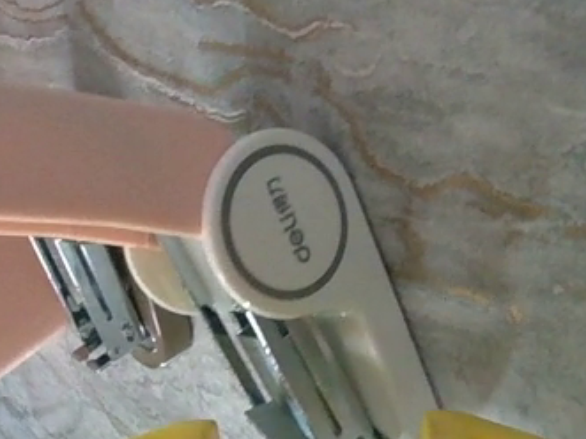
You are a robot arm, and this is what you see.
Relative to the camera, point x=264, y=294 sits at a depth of 3.6in.
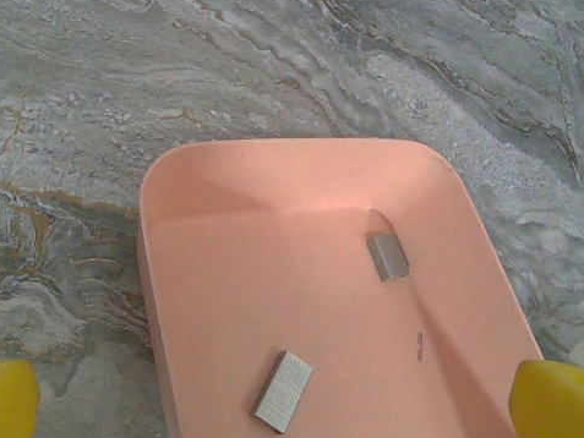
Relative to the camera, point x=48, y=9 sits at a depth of 7.7in.
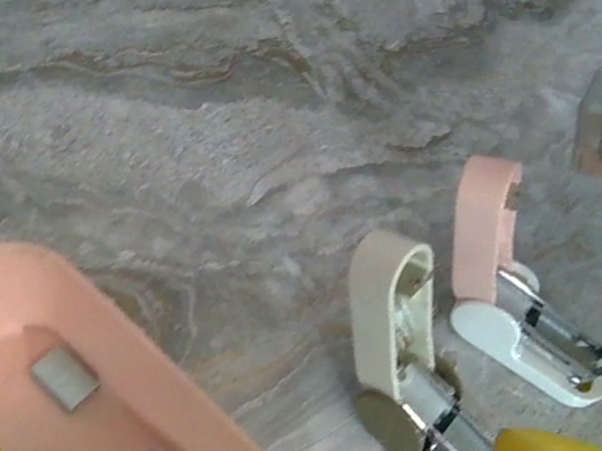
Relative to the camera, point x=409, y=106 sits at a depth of 12.5in.
